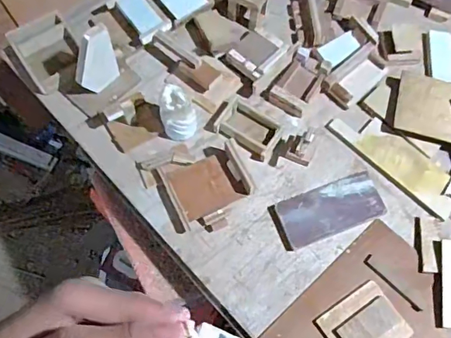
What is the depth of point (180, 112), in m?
0.81
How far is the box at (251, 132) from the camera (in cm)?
87.7
